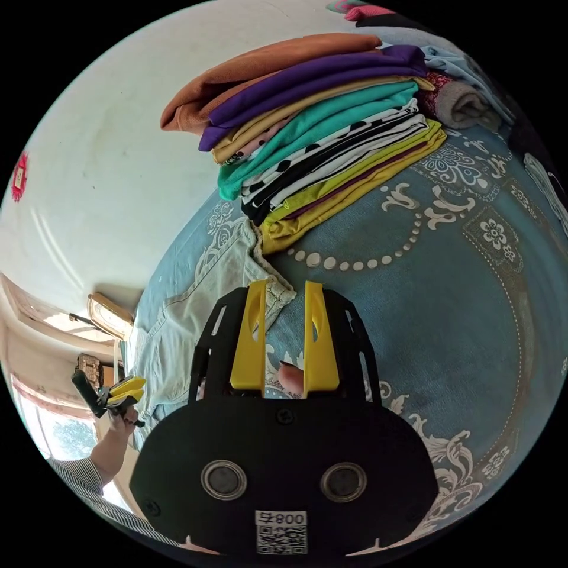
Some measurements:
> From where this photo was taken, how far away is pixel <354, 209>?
about 0.240 m
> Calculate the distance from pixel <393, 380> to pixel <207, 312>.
about 0.395 m
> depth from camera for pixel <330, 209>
about 0.252 m
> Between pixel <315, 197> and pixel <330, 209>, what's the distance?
about 0.034 m
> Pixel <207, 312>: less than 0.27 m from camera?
no
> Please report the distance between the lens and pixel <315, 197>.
about 0.240 m
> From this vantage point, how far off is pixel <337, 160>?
about 0.203 m
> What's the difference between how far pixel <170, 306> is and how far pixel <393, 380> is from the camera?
about 0.284 m
